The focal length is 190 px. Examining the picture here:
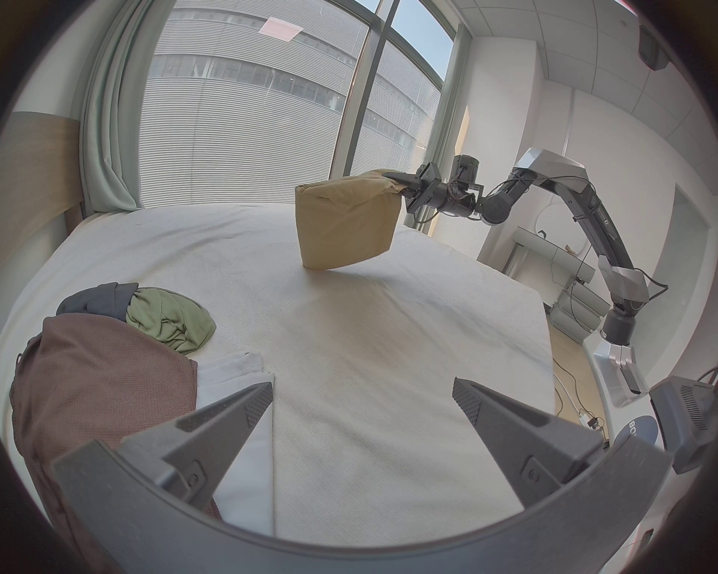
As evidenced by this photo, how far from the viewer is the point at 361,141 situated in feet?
4.213

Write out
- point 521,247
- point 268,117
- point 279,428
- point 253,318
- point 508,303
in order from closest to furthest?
1. point 279,428
2. point 253,318
3. point 508,303
4. point 268,117
5. point 521,247

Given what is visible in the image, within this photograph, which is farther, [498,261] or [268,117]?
[498,261]

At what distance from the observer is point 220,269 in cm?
35.1

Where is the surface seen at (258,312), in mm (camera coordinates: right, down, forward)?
(-159, 41, 286)

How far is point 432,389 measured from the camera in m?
0.244

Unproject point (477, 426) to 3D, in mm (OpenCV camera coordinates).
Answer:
(53, 62, 66)

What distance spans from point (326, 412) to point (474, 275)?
2.532 feet

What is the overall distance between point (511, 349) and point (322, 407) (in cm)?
42.3

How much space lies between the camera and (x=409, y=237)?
103.8cm

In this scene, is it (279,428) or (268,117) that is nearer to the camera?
(279,428)

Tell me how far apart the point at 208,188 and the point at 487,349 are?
142.2 centimetres

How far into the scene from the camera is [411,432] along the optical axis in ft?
0.610

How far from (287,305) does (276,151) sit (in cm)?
121.8

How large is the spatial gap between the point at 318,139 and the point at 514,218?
88.03 inches

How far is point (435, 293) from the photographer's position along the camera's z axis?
0.496 metres

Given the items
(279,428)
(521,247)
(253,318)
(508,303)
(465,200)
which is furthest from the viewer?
(521,247)

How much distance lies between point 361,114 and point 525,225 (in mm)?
2111

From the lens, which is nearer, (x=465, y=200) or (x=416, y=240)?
(x=465, y=200)

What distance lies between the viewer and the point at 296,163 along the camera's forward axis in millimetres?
1164

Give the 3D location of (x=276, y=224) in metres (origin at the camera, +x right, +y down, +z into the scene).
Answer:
(-0.318, -0.245, 0.699)

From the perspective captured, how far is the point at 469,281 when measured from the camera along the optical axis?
0.651 m

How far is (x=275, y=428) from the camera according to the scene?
16.1 centimetres
